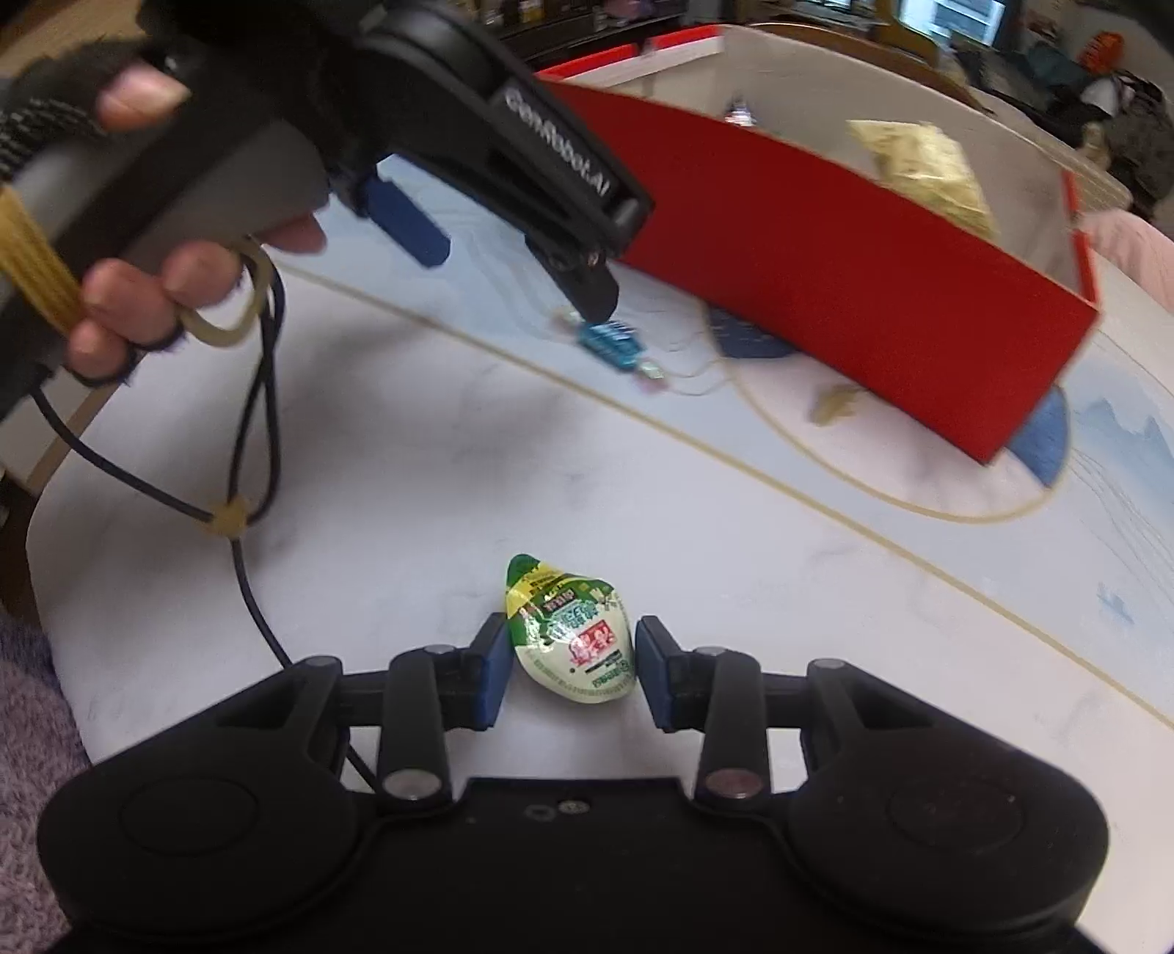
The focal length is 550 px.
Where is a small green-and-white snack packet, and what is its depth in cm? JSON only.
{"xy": [571, 637], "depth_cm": 14.0}
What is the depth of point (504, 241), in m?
0.31
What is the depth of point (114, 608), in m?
0.21
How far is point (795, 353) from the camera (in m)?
0.26
